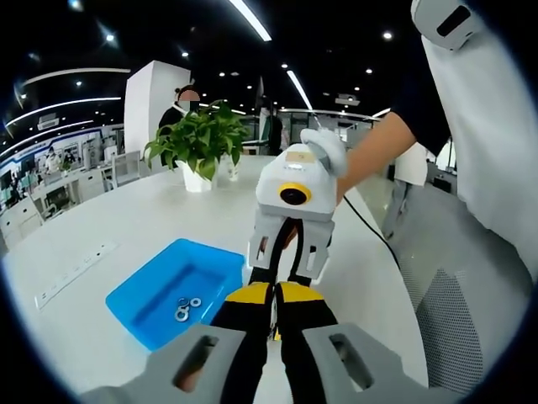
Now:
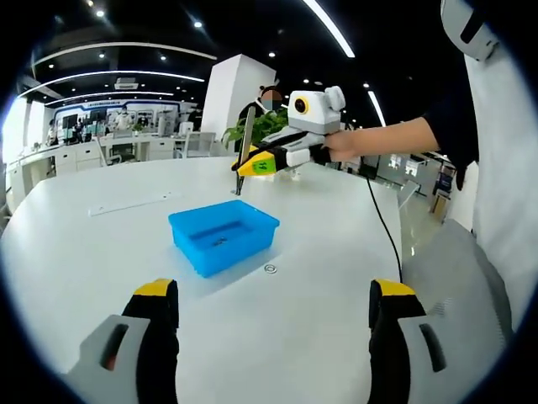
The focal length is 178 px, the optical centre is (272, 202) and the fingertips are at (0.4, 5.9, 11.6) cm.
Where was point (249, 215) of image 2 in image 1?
[201, 256]
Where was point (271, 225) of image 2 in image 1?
[237, 265]
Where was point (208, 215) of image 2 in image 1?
[149, 274]
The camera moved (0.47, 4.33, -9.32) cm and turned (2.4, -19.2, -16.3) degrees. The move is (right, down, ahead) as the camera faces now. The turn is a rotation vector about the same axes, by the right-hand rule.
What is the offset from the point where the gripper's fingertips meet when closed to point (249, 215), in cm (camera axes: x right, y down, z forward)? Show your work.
In image 1: (201, 256)
Lens distortion: small
Without the rotation = (201, 256) rotated by (-2.4, 19.2, 16.3) degrees = (251, 247)
Shift in y = 247 - 215 = 32 px
Pixels from centre = 247 - 202 = 45 px
Depth = (focal length * move down - pixels from centre * move ahead) / shift = (178 * 4.33 - 45 * (-9.32)) / 32 = (770.74 - (-419.4)) / 32 = 1190.14 / 32 = 37.2 cm
Right of the camera = (x - centre x) * depth / focal length = (249 - 272) * 37.2 / 178 = -4.8 cm
Down from the camera = (y - centre y) * depth / focal length = (215 - 202) * 37.2 / 178 = 2.7 cm
Offset = (right, down, depth) - fingertips = (-4.8, 2.7, 37.2) - (0.4, 5.9, 11.6) = (-5.2, -3.2, 25.6) cm
Between the fingers? no
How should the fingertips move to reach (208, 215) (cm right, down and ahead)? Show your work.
In image 1: (149, 274)
Lens distortion: too large to triangulate
Depth by eye ~ 32.9 cm
Right of the camera ~ -12.5 cm
Down from the camera ~ 2.4 cm
Offset = (right, down, depth) - fingertips = (-12.5, 2.4, 32.9) - (0.4, 5.9, 11.6) = (-12.9, -3.5, 21.3) cm
Between the fingers? no
